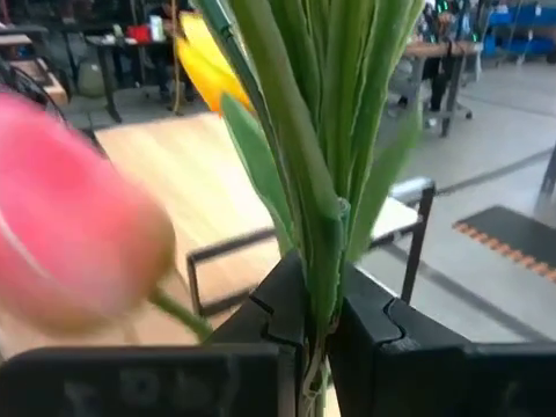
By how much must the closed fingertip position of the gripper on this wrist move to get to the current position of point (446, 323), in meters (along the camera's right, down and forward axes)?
(0.662, 0.442, 1.380)

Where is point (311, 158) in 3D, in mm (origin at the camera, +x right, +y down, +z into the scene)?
(6, -10, 71)

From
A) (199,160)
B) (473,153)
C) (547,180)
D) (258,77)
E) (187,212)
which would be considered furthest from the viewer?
(473,153)

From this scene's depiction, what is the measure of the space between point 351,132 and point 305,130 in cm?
1.4

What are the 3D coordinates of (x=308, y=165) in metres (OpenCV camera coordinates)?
(0.006, -0.008, 0.071)

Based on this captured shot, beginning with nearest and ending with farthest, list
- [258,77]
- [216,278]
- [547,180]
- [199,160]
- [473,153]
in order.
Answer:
1. [258,77]
2. [216,278]
3. [199,160]
4. [547,180]
5. [473,153]

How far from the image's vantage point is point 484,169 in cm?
273.2

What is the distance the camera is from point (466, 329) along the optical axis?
1.460m

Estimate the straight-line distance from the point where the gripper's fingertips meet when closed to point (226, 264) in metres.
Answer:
0.150

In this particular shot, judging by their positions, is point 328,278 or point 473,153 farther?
point 473,153

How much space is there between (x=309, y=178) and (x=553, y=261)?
2.202 meters

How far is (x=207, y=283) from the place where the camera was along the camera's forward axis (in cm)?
22.9

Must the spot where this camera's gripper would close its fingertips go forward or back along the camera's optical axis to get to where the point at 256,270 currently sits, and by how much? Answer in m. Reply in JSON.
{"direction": "forward", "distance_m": 0.141}

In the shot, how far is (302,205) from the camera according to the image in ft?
0.245

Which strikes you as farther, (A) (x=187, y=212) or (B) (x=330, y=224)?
(A) (x=187, y=212)

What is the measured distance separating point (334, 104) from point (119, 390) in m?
0.062

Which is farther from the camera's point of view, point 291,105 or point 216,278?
point 216,278

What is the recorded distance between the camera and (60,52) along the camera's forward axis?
12.526 ft

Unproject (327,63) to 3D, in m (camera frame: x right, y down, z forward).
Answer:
(0.010, -0.029, 0.074)

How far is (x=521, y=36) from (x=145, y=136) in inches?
220.57

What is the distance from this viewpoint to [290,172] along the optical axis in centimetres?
7.3

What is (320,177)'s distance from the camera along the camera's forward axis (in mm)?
73

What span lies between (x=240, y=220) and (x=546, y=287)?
1.839m

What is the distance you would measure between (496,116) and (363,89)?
448.3 centimetres

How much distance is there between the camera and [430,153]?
9.958ft

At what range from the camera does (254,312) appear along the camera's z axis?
0.227 ft

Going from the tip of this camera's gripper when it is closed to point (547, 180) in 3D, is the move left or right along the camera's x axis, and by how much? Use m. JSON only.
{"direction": "right", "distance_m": 1.790}
